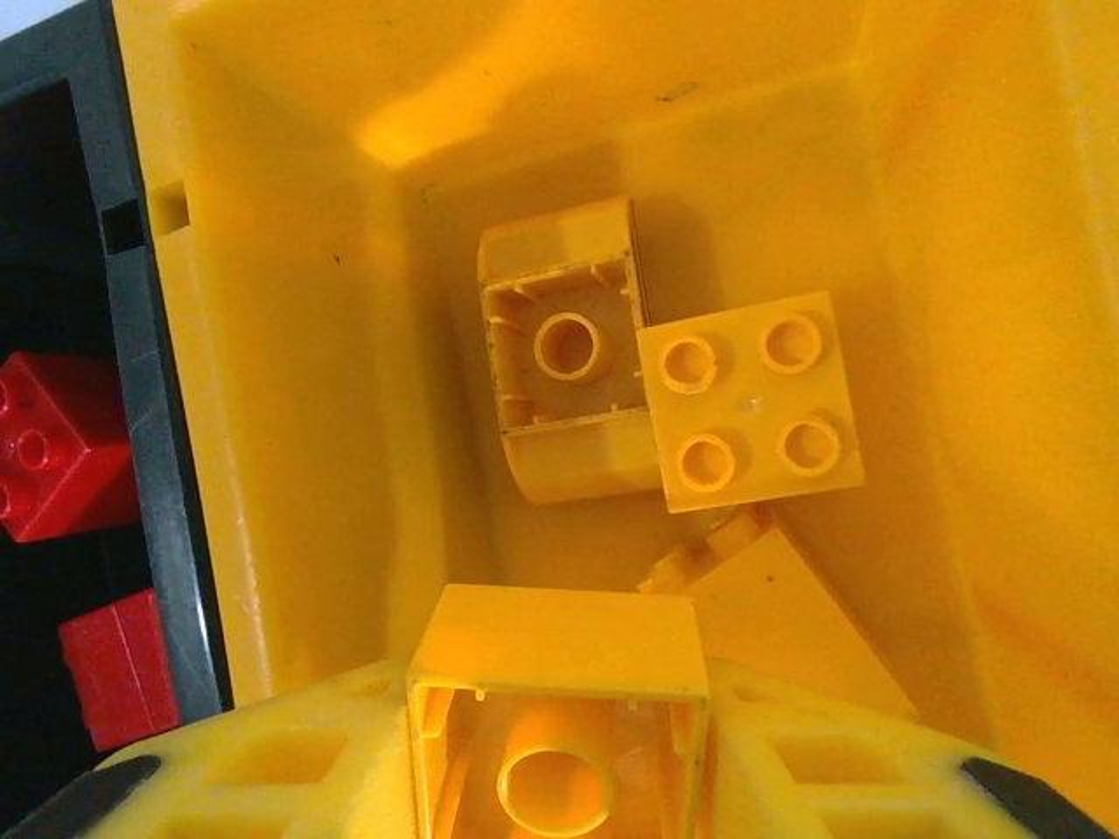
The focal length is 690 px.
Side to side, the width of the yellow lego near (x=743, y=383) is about 30 millimeters.
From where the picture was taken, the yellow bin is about 123 millimeters away.
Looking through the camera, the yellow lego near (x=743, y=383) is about 110 millimeters away.
